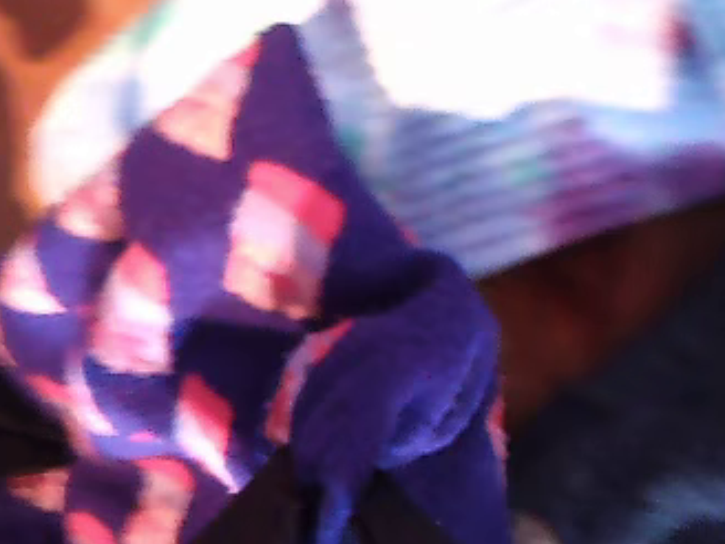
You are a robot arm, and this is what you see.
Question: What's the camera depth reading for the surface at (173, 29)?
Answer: About 181 millimetres

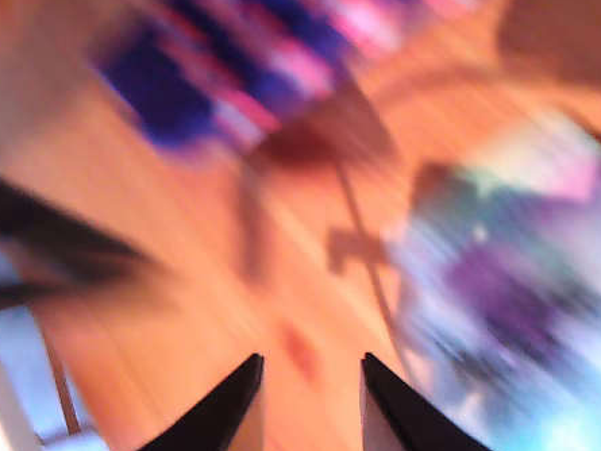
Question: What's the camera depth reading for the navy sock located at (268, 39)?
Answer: About 229 millimetres

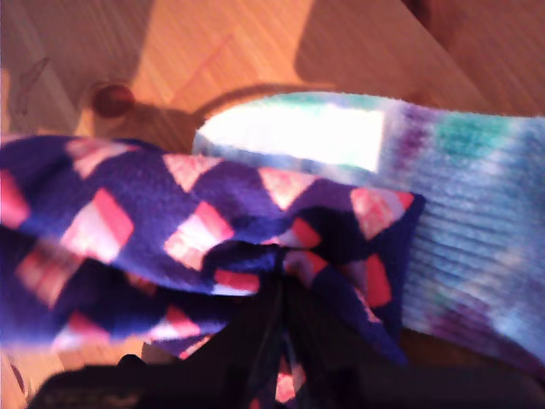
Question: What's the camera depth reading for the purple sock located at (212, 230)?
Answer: About 110 millimetres

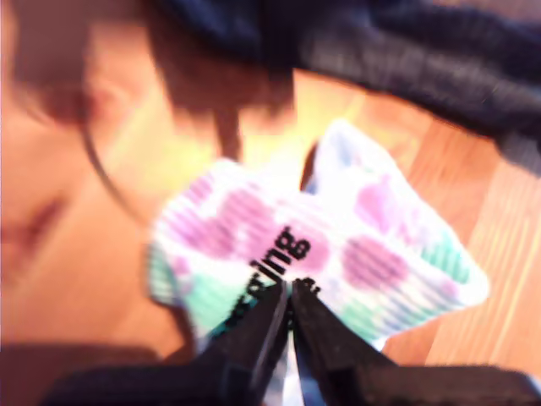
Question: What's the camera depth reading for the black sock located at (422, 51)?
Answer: About 211 millimetres

